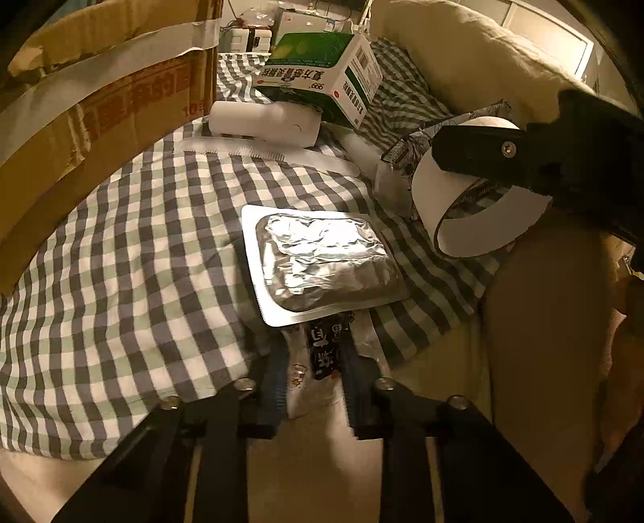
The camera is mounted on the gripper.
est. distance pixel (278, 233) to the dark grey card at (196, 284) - not in frame
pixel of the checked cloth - (121, 262)
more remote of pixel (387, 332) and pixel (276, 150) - pixel (276, 150)
